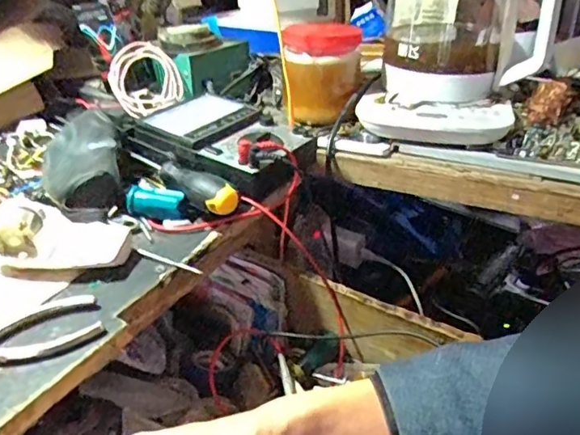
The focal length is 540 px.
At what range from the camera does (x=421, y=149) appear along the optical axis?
0.563 metres

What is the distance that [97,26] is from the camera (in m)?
0.667

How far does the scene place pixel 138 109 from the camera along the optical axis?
67.3 cm

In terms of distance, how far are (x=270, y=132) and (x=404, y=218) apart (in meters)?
0.410

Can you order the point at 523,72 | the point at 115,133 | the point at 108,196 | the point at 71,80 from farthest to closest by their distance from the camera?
1. the point at 71,80
2. the point at 523,72
3. the point at 115,133
4. the point at 108,196

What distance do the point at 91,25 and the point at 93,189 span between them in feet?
0.974

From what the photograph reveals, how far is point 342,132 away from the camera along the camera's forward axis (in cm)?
60.9

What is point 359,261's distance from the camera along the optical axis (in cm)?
65.9

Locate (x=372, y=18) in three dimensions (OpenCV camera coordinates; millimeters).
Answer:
(123, -297, 803)

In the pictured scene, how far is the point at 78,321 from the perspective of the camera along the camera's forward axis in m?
0.384

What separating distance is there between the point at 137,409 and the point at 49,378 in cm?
13.4

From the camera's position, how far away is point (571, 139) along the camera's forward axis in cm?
54.2

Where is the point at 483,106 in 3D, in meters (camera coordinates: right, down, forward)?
(0.213, -0.122, 0.590)

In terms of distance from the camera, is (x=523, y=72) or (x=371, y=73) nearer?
(x=523, y=72)

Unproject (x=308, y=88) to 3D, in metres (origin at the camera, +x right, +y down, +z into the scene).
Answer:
(0.022, -0.149, 0.626)

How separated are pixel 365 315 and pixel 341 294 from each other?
3.0 cm

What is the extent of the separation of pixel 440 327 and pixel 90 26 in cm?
53.8

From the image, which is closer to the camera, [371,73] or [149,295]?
[149,295]

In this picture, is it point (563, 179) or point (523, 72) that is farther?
point (523, 72)

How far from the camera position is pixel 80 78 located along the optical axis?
0.717m

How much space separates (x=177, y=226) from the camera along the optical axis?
0.486 m

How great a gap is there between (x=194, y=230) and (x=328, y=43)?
26.6 centimetres

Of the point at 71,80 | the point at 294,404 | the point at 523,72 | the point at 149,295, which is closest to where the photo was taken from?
the point at 294,404
